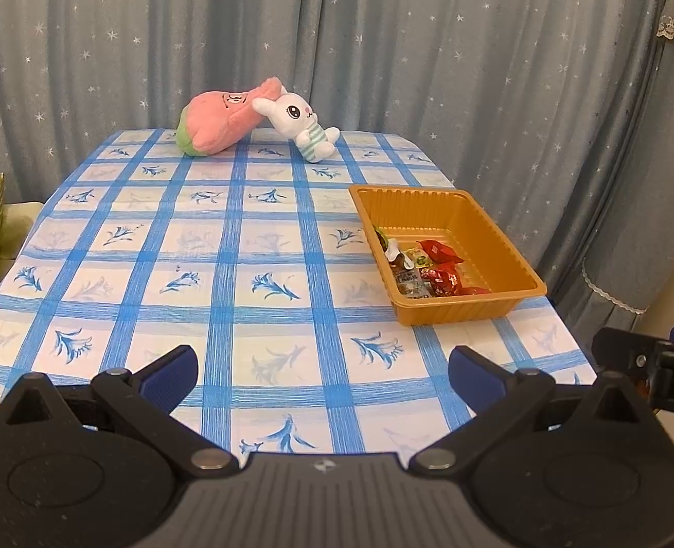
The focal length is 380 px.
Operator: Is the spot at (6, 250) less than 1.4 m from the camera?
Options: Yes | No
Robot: Yes
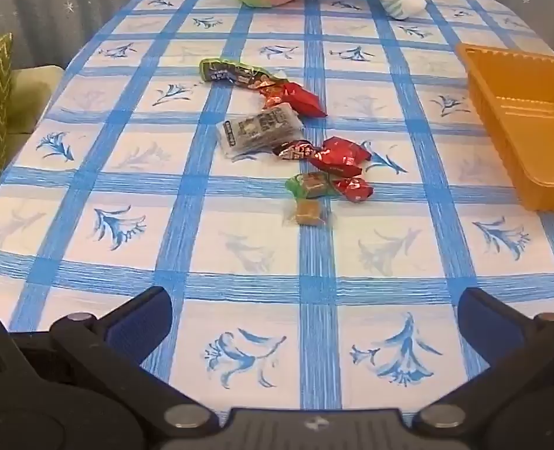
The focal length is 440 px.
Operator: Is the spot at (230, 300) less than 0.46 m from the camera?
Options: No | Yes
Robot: Yes
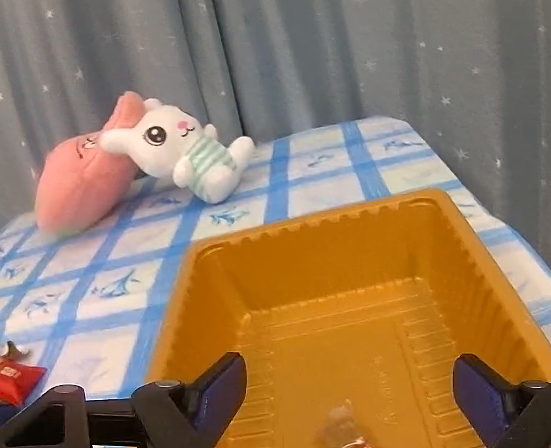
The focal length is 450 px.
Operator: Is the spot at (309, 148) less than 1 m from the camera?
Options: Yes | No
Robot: Yes
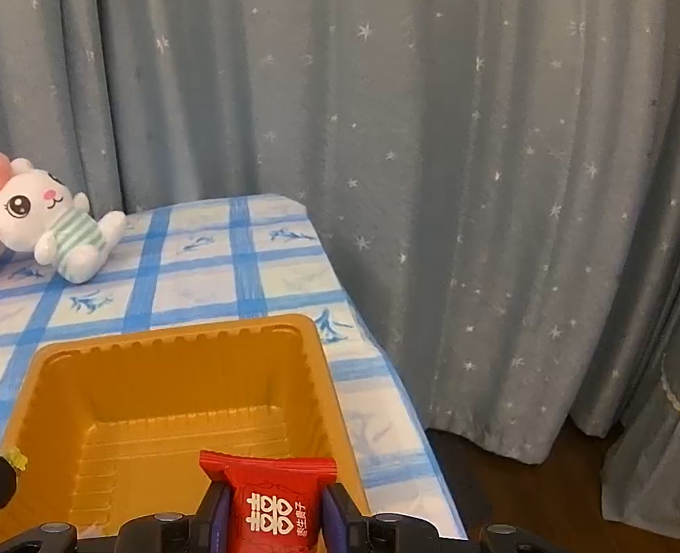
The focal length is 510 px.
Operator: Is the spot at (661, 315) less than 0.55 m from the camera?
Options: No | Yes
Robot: No
